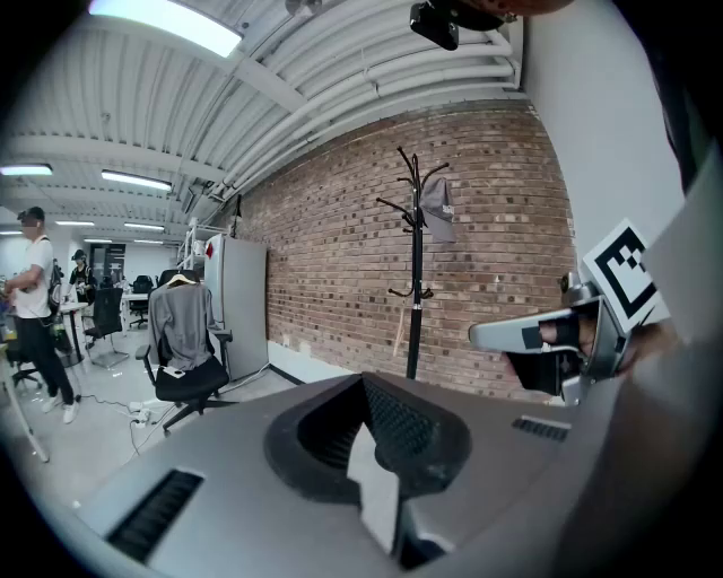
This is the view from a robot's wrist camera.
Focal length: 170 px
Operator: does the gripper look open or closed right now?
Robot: the part of the gripper in view doesn't make it clear whether it's open or closed.
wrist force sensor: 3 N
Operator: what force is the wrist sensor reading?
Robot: the wrist sensor is reading 3 newtons.
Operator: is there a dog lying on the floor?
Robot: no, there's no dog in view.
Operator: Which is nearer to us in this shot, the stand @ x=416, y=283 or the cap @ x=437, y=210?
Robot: the cap
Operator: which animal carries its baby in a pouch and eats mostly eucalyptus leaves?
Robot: that's the koala, a marsupial from australia.
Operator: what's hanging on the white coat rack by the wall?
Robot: the coat rack is black, and a grey cap hangs on it.
